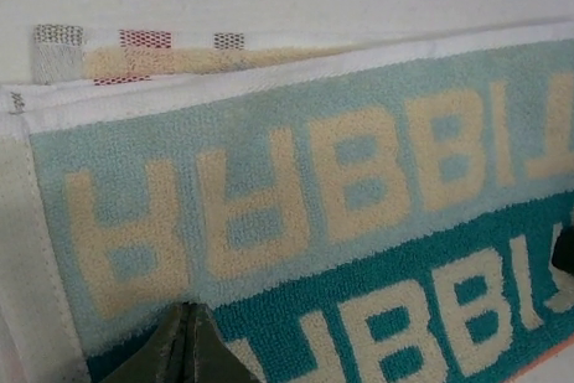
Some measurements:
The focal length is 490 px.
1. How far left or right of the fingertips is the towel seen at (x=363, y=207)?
right 5.8 cm
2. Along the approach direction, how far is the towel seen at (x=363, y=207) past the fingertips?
3.7 cm
